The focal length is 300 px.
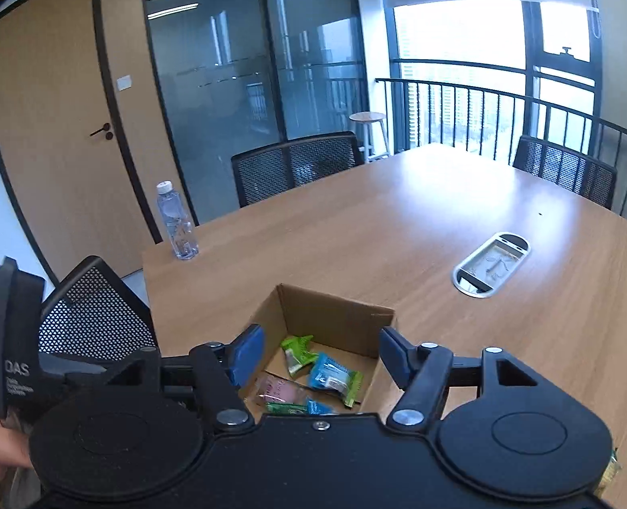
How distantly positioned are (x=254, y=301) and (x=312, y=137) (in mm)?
721

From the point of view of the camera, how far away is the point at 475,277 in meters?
0.486

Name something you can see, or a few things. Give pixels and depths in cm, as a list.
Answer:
- box (336, 315): 36.3 cm

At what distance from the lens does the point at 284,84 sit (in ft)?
6.512

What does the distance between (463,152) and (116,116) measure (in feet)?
6.373

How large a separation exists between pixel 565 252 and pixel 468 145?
5.365 feet

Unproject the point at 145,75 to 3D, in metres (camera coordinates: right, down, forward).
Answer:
(-1.064, -1.130, 1.417)

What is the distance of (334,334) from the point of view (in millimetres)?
385

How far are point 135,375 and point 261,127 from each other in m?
2.236

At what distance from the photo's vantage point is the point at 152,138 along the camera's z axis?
1.645 m

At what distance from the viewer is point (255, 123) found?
6.611 feet

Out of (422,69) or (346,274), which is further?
(422,69)

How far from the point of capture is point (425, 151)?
106.4cm

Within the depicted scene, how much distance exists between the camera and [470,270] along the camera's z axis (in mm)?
503

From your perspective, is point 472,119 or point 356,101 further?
point 356,101

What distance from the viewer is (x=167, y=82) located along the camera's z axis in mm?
1523

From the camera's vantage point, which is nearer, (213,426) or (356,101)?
(213,426)

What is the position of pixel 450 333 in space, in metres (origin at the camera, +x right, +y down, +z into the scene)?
(0.202, 0.117, 0.400)
